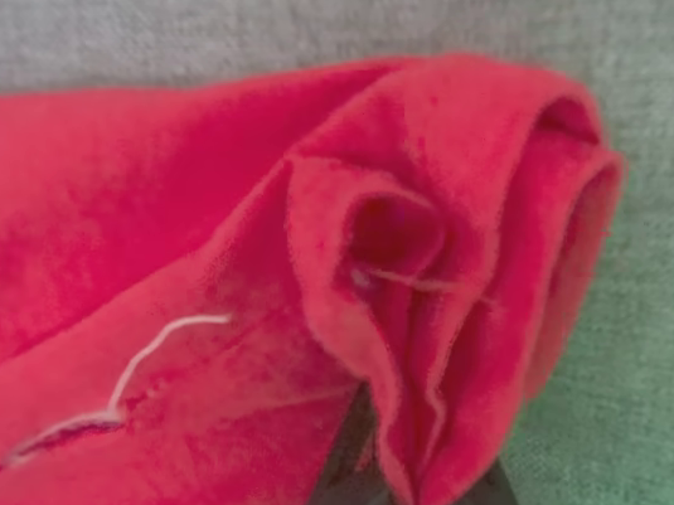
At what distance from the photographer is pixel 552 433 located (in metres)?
0.076

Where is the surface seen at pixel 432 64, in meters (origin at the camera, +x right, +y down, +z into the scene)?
(0.011, -0.021, 0.072)

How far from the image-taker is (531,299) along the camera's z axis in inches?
2.61

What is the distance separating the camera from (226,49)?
85mm

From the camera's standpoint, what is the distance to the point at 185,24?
0.285ft

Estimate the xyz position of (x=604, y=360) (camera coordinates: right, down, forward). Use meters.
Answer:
(0.033, 0.013, 0.073)

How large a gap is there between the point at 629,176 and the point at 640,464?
3.6 centimetres

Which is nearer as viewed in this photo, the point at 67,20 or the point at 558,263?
the point at 558,263

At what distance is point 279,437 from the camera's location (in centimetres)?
8.5

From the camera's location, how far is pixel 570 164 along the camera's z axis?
6.4cm

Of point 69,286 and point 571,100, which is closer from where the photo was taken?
point 571,100

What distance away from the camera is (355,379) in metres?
0.081

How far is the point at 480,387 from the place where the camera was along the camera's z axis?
0.230 ft

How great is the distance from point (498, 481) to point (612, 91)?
48 mm

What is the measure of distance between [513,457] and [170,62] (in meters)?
0.069

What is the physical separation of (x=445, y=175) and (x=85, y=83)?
0.055 metres

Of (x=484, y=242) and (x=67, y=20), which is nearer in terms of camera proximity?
(x=484, y=242)

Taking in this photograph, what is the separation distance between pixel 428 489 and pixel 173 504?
0.041m

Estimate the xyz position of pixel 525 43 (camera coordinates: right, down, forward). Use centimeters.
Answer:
(2.2, -2.4, 7.3)

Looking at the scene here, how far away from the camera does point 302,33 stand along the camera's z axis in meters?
0.082
